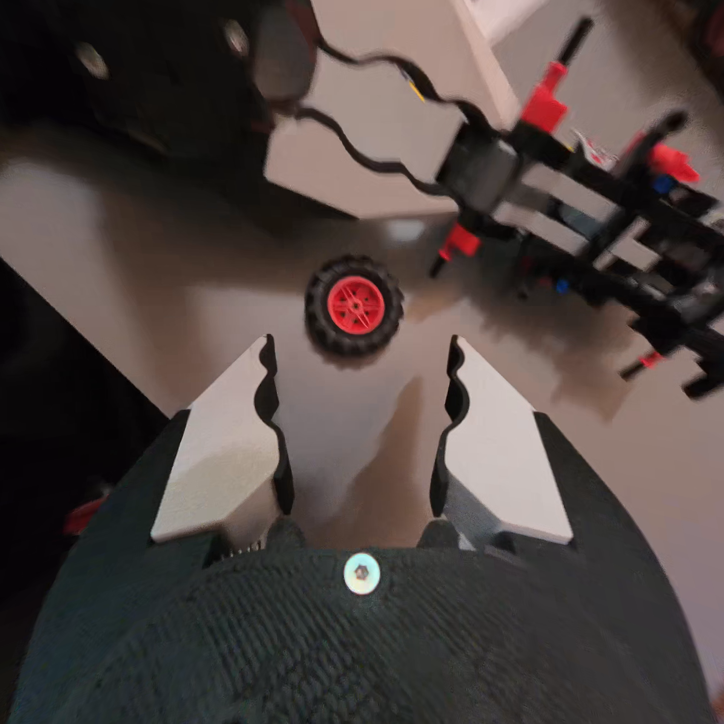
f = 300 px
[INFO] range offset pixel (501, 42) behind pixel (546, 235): 2.3 inches
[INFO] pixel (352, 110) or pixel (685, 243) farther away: Pixel (352, 110)
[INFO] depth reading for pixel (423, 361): 7.7 inches
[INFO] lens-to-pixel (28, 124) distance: 6.3 inches
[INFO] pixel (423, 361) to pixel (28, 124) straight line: 9.9 inches
